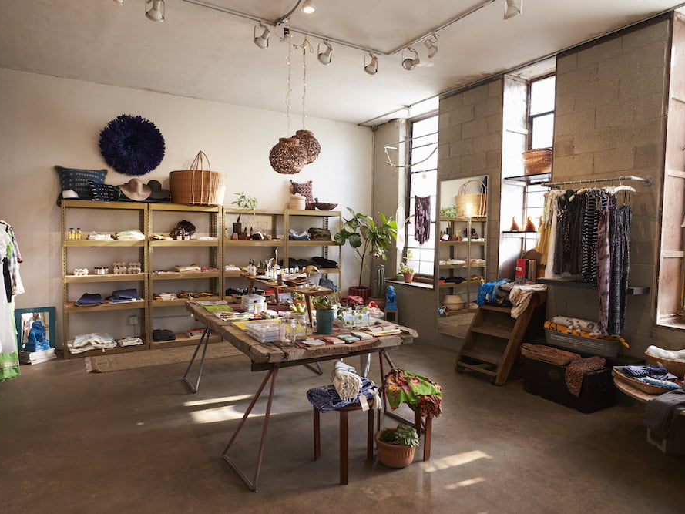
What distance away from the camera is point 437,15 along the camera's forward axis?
377cm

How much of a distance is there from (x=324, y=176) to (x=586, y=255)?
4.24 metres

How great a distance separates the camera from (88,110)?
5.47m

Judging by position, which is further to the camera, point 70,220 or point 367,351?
point 70,220

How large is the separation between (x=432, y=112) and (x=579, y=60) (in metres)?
2.44

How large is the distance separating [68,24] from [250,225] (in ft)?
10.5

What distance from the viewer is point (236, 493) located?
2.57 meters

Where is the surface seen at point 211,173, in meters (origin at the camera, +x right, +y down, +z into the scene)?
(-1.65, -1.05, 5.65)

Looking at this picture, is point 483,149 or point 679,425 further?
point 483,149

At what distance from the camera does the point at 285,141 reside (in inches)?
158

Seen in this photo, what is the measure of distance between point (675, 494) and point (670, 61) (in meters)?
3.28

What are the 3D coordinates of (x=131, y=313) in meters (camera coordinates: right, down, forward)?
(-2.75, 0.73, 5.82)

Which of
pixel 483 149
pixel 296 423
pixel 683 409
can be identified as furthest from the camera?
pixel 483 149

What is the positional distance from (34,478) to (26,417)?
1085mm

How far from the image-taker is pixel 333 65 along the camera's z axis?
16.2ft

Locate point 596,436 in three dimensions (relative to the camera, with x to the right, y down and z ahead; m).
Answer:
(1.88, 1.33, 3.35)

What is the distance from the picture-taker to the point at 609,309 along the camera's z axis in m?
3.79

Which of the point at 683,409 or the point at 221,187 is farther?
the point at 221,187

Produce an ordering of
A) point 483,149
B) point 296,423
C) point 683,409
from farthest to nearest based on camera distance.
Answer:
point 483,149 → point 296,423 → point 683,409

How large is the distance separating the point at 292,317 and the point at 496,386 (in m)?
2.30

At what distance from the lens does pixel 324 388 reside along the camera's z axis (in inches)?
116

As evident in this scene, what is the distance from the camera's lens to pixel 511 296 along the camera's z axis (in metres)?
4.66

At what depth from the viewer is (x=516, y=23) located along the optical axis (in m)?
3.90
